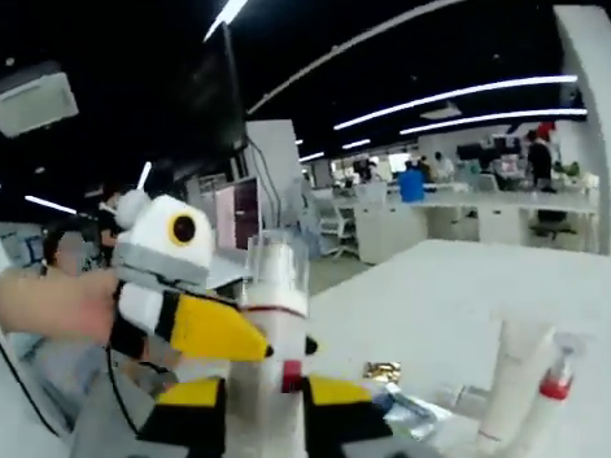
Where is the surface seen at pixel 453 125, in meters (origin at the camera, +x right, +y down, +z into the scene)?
(3.311, -2.325, 5.051)

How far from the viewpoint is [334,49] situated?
2766 millimetres

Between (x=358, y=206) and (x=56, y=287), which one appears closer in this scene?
(x=56, y=287)

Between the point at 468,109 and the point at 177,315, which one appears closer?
the point at 177,315

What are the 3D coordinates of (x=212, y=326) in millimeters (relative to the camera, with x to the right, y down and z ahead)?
(-39, 41, 105)

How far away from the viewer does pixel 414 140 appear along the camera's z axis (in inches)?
222.65

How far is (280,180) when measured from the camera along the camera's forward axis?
196.78 inches

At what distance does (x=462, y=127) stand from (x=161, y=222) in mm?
6377

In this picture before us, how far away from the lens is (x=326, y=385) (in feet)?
0.30

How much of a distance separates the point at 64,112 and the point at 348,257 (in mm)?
4117

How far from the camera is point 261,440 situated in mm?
90

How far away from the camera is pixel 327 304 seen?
2.405 ft

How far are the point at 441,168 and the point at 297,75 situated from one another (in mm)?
3364

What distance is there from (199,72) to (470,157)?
5594mm

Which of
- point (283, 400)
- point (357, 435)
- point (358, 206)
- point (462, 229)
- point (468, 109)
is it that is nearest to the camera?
point (357, 435)

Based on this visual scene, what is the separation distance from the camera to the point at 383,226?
3.01 meters

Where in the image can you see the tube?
(509,382)

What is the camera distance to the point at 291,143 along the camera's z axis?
5.22 meters
